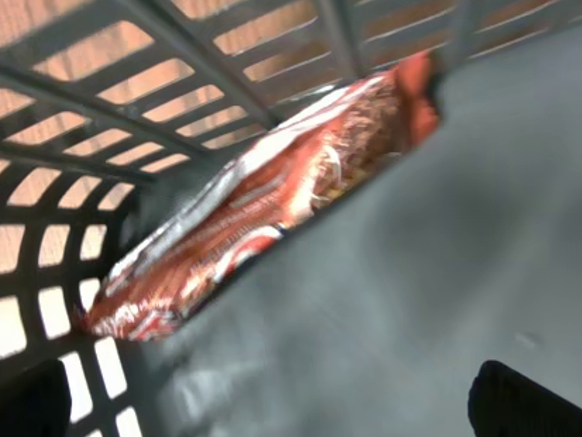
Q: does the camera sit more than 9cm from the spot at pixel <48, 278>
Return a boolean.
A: true
